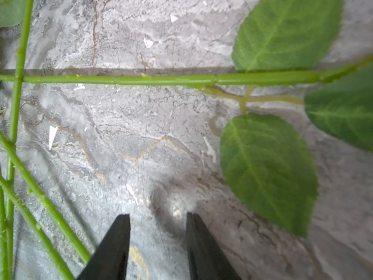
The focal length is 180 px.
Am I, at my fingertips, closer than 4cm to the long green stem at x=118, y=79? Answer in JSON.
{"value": false}
